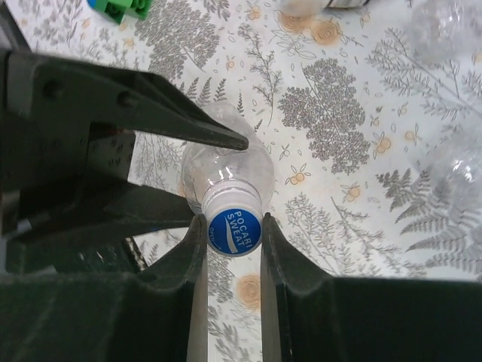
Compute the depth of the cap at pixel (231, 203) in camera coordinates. approximately 13.7 centimeters
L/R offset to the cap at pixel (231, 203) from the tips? 0.3 centimeters left
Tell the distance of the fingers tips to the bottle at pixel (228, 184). approximately 2.0 centimeters
